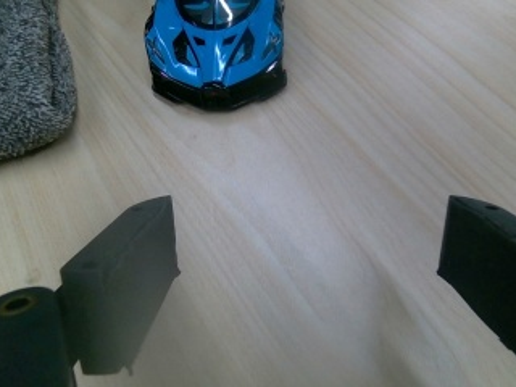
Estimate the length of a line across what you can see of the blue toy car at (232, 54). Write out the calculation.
True size ≈ 6.2 cm
Edge pixels: (149, 54), (281, 54)
Apparent size = 281 - 149 = 132 px
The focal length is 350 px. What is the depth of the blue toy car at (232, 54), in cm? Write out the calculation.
Distance from the camera = focal length × true size / apparent size = 350 × 6.2 / 132 = 16.4 cm
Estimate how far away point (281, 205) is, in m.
0.14
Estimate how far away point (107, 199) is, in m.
0.15
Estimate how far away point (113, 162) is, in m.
0.16
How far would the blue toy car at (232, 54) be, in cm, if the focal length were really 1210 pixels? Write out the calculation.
Distance from the camera = focal length × true size / apparent size = 1210 × 6.2 / 132 = 56.8 cm
